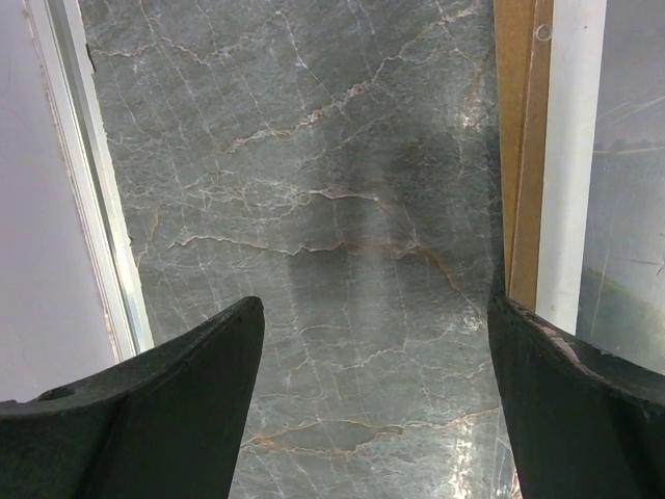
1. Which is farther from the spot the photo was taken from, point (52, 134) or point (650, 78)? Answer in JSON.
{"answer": "point (52, 134)"}
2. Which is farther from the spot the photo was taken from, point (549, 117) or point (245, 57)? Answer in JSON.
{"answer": "point (245, 57)"}
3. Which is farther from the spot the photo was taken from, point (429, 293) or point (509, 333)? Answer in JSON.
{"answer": "point (429, 293)"}
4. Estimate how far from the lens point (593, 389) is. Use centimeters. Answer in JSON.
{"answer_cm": 7.2}
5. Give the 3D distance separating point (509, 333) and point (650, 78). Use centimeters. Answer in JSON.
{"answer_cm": 7.7}
